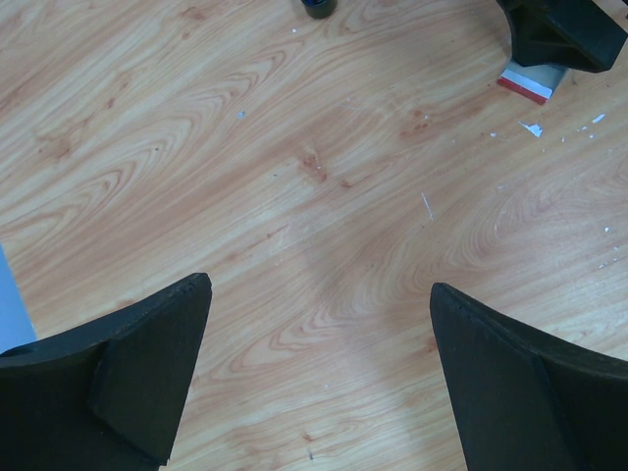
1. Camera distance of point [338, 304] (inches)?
Around 12.1 in.
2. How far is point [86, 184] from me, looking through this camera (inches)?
I'd estimate 14.4 in.
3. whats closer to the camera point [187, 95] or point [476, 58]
Point [476, 58] sits closer.
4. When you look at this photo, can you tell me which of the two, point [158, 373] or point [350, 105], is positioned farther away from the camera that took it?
Point [350, 105] is the farther one.
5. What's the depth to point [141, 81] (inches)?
It's roughly 13.9 in from the lens.
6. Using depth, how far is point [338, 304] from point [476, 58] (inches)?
Best guess: 8.6 in.
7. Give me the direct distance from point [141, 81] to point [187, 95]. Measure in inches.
Approximately 2.0 in.
